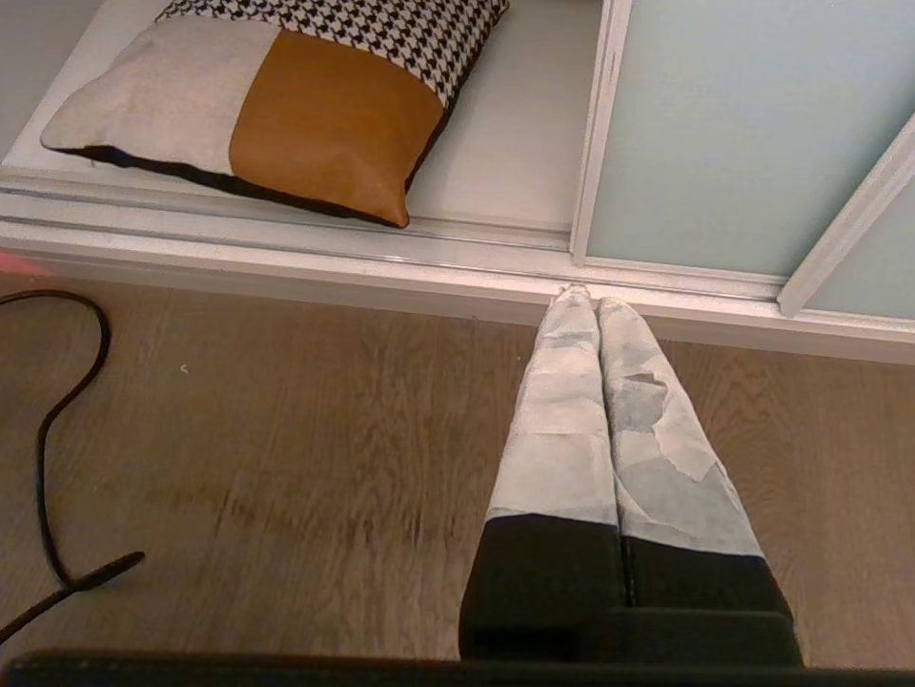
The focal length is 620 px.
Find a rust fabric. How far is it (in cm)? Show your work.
Position in the image: (339, 115)
Endpoints: (246, 96), (420, 154)
Span in the image = sqrt((420 - 246)^2 + (154 - 96)^2) = 183 px
True span ≈ 19.6 cm
Distance from the camera = focal length * true span / span in the image = 620 * 19.6 / 183 = 66.4 cm
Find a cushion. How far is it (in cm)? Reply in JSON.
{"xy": [276, 98], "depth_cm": 66.5}
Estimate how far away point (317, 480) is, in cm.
69.3
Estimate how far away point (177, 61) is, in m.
0.675
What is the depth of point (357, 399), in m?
0.736
